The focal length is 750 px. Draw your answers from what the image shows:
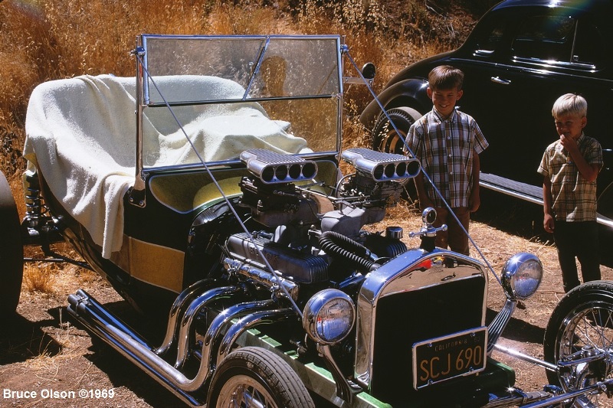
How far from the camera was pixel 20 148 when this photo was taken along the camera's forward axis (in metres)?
6.18

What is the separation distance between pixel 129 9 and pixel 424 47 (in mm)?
3904

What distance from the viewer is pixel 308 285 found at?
9.89 feet

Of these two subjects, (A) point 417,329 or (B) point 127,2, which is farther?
(B) point 127,2

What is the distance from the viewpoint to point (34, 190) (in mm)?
4312

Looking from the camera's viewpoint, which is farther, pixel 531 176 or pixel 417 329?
pixel 531 176

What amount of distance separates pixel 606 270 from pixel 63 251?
12.7 ft

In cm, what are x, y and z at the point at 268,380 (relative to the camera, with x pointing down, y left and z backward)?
(60, 13, -252)

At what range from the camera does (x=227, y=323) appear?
292 cm

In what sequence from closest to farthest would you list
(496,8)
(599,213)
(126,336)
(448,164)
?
(126,336), (448,164), (599,213), (496,8)

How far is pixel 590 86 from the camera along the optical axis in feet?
17.5

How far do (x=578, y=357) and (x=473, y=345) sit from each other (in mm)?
648

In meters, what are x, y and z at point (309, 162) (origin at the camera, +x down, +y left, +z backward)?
(-0.17, -0.01, -3.09)

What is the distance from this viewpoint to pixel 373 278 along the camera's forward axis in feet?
8.90

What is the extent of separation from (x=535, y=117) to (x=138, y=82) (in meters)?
3.45

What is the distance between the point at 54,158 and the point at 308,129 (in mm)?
1373

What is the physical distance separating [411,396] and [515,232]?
12.1 feet

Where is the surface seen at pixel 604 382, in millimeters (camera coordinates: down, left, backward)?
(702, -1170, -2930)

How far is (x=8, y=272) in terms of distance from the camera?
3.97 metres

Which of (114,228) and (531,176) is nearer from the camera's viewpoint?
(114,228)

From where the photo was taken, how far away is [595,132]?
17.3 ft

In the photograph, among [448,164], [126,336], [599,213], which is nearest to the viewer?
[126,336]

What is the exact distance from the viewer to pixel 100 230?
3.76 metres
